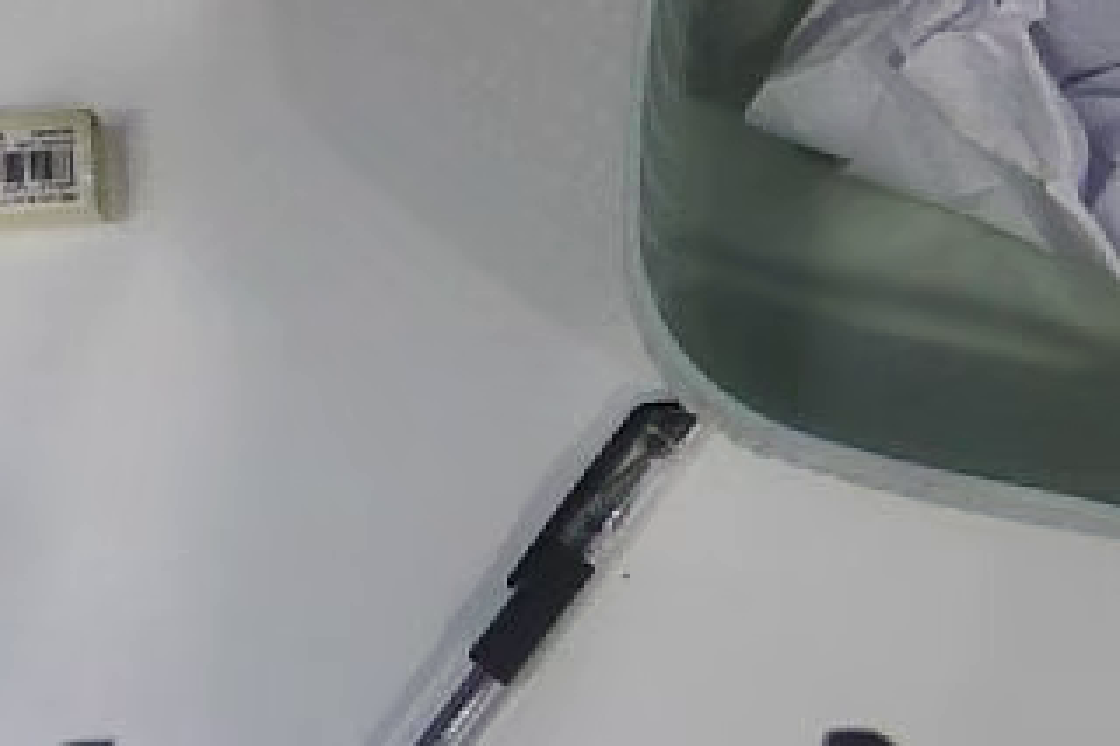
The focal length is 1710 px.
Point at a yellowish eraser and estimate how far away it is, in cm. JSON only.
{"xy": [22, 169], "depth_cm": 35.5}
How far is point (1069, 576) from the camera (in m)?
0.350
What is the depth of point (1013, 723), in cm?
34.7
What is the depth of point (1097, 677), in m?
0.347
